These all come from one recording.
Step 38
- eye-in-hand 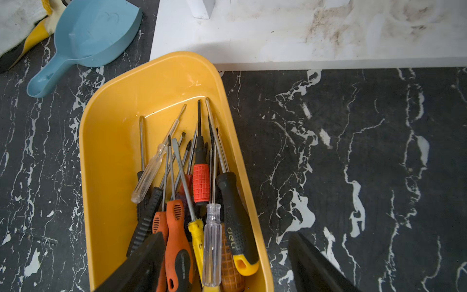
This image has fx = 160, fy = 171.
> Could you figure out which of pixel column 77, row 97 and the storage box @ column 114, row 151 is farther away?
Pixel column 77, row 97.
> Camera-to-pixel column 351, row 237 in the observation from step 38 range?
16.5 cm.
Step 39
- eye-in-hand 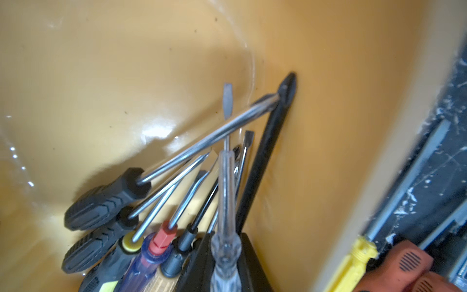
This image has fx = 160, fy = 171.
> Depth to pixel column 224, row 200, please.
8.3 cm.
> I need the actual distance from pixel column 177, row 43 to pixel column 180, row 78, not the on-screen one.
1.6 cm.
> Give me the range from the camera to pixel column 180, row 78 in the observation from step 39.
9.4 cm.
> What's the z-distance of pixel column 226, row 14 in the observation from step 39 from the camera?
8.5 cm.
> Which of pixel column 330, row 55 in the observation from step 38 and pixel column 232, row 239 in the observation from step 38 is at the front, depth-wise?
Pixel column 232, row 239 in the observation from step 38.
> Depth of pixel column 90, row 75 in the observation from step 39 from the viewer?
9.1 cm.
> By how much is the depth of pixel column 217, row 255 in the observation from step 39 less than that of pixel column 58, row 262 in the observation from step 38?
17.1 cm.
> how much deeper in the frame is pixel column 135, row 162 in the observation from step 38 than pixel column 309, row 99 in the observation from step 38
3.7 cm.
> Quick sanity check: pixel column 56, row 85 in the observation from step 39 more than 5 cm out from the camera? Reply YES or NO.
YES.
